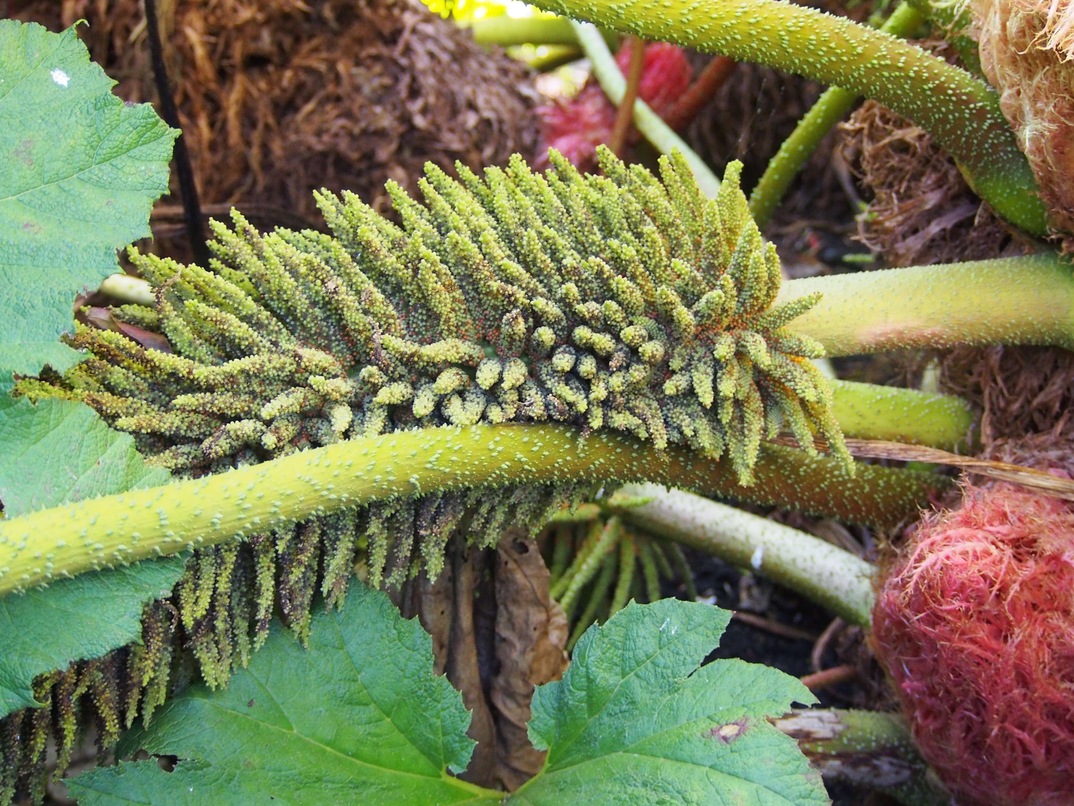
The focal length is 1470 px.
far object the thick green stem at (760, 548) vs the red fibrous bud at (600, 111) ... the red fibrous bud
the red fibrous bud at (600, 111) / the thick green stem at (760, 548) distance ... 364 mm
